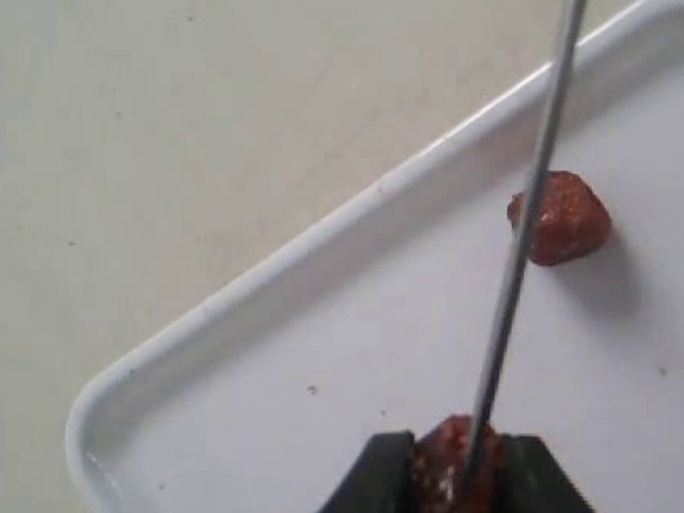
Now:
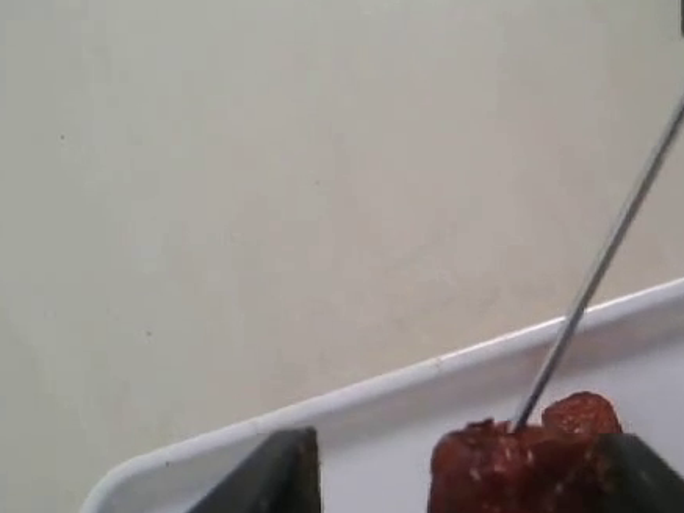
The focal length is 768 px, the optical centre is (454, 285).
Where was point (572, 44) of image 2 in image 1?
out of view
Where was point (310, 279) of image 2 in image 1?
[216, 132]
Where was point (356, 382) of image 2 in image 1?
[301, 233]
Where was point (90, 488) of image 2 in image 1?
[66, 418]
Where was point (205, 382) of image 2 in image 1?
[144, 278]
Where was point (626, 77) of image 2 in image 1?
out of view
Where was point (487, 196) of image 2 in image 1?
out of view
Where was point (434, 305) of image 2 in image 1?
[361, 123]
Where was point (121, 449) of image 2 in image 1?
[83, 370]
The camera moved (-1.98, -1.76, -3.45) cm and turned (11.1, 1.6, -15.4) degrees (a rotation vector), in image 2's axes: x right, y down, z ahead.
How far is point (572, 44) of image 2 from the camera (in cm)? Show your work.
Same point in image 1: out of view, so can't triangulate
Depth ≈ 27.9 cm
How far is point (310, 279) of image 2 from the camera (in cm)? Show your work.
Same point in image 1: (216, 132)
Lens distortion: small
With the camera's turn undone = (216, 132) rotated by (-11.1, -1.6, 15.4) degrees = (228, 221)
Parallax in x = 228 - 310 = -82 px
Pixels from centre = 228 - 454 = -226 px
Depth = (focal length × move right - pixels from centre × move ahead) / parallax = (768 × (-1.98) - (-226) × (-3.45)) / (-82) = (-1520.64 - 779.7) / (-82) = -2300.34 / (-82) = 28.1 cm
